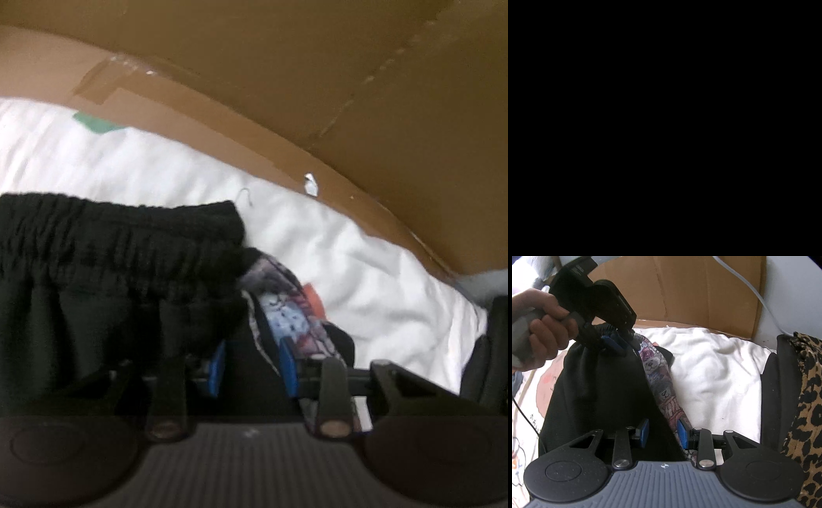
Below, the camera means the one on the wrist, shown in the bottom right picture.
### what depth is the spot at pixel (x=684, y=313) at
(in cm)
32.2cm

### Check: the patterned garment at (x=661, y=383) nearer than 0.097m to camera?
Nope

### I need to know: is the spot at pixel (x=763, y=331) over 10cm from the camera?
Yep

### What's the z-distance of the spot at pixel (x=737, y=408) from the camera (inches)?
7.2in

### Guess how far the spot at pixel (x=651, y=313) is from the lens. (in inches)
14.7in

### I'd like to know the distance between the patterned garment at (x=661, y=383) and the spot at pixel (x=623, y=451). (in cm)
14.1cm

